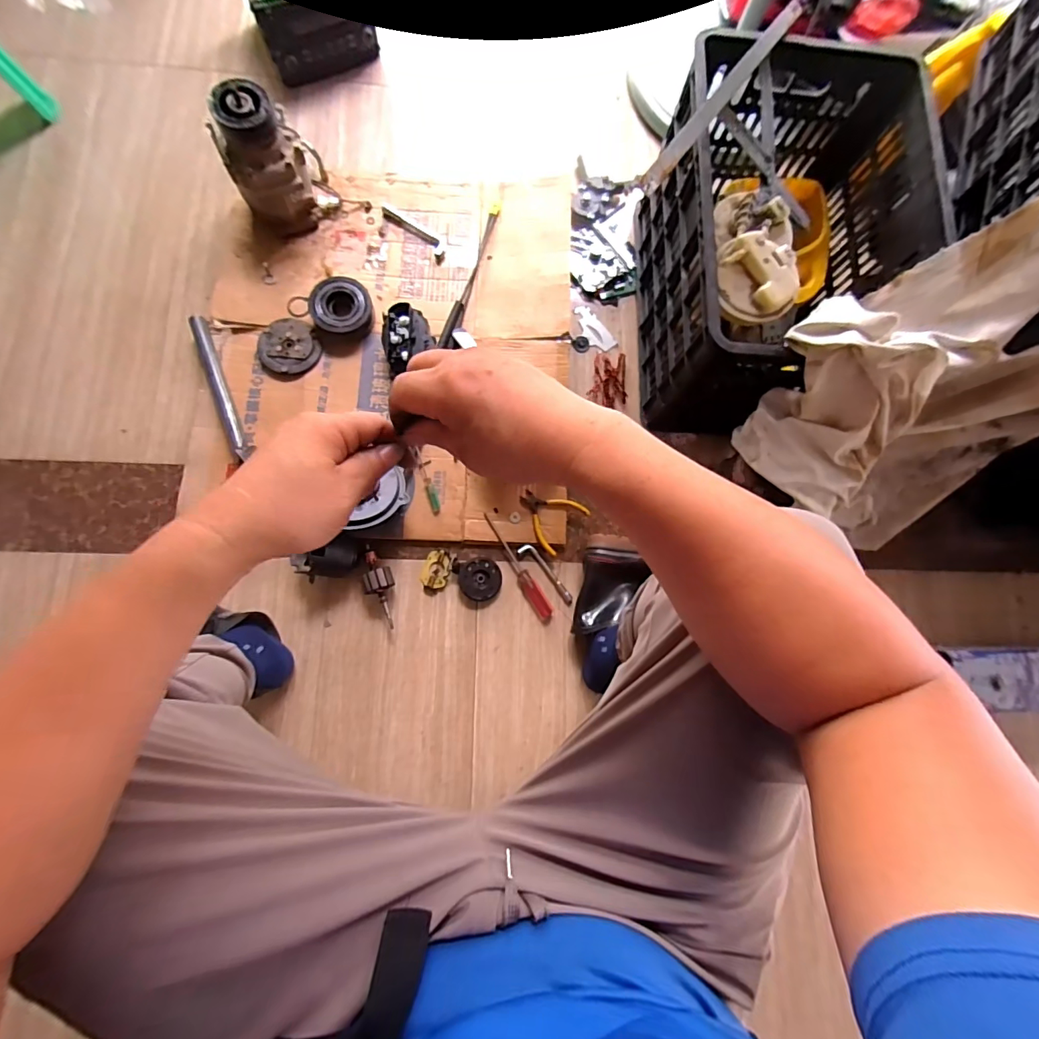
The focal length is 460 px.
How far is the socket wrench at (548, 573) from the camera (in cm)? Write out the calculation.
Edge pixels: (519, 546), (572, 599)
True size parallel to the image plane ≈ 12.3 cm
Apparent size = √((572 - 519)² + (599 - 546)²) = 75 px
Depth = focal length × true size / apparent size = 460 × 12.3 / 75 = 75.4 cm
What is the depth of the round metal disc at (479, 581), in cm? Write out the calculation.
Edge pixels: (479, 557), (479, 605)
True size parallel to the image plane ≈ 7.9 cm
Apparent size = 605 - 557 = 48 px
Depth = focal length × true size / apparent size = 460 × 7.9 / 48 = 75.7 cm
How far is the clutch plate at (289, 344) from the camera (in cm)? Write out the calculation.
Edge pixels: (256, 350), (322, 350)
True size parallel to the image plane ≈ 11.2 cm
Apparent size = 322 - 256 = 66 px
Depth = focal length × true size / apparent size = 460 × 11.2 / 66 = 78.1 cm
